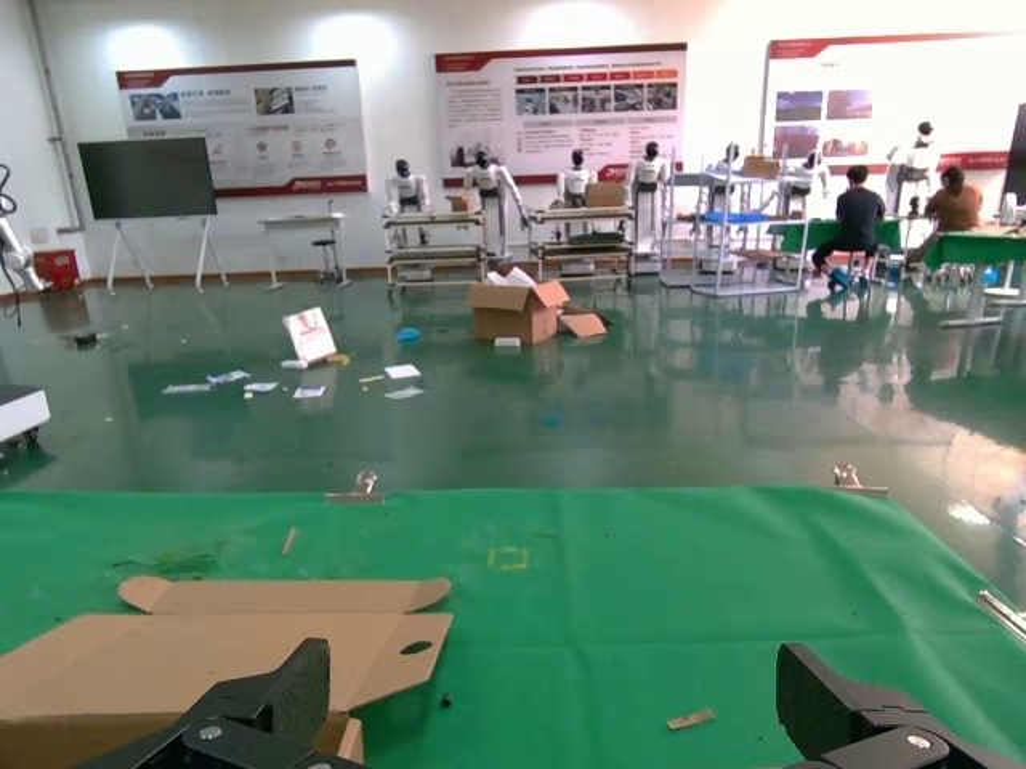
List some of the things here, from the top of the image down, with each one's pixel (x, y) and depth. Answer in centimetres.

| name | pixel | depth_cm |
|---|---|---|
| white humanoid robot | [912, 169] | 631.5 |
| white humanoid robot | [813, 175] | 658.4 |
| white humanoid robot | [648, 177] | 691.0 |
| black display screen | [143, 178] | 706.7 |
| white humanoid robot | [494, 183] | 716.0 |
| white humanoid robot | [573, 183] | 710.7 |
| white humanoid robot | [407, 193] | 720.4 |
| white small table | [332, 221] | 745.0 |
| metal rack | [563, 252] | 676.6 |
| metal rack | [399, 257] | 671.5 |
| red box | [60, 268] | 698.2 |
| black stool | [331, 273] | 758.8 |
| flattened cardboard box | [528, 314] | 431.7 |
| white paper bag | [310, 332] | 403.1 |
| metal binder clip | [363, 491] | 79.8 |
| open brown cardboard box | [90, 686] | 42.3 |

